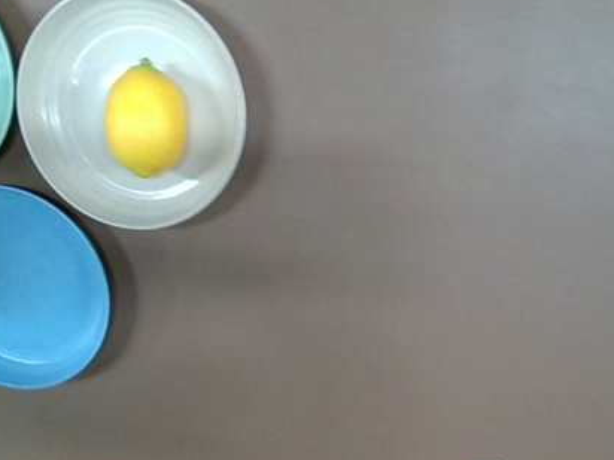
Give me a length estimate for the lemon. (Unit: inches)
3.7 inches
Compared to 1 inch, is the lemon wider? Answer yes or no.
yes
